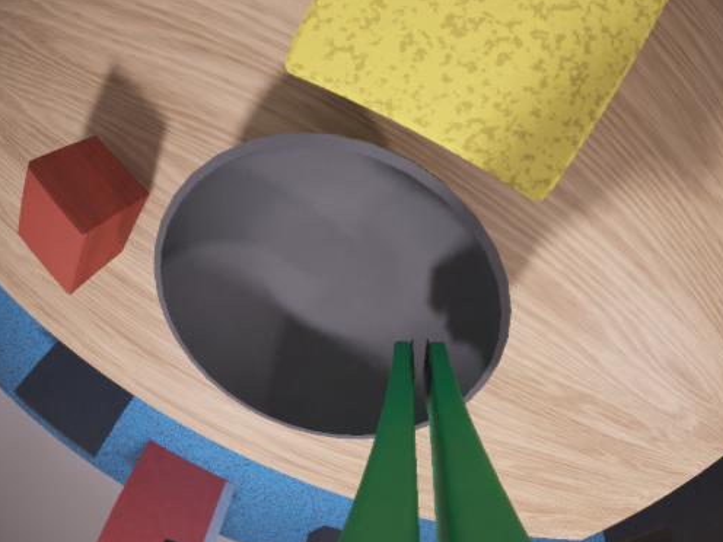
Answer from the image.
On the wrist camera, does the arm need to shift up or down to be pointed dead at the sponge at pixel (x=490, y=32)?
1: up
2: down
1

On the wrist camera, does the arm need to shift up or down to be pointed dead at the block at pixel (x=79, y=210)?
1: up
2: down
1

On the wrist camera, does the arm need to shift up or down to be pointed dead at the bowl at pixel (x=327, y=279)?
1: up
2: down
1

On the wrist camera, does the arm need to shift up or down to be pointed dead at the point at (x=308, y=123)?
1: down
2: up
2

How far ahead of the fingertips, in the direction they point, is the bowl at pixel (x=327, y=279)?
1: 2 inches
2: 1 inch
2

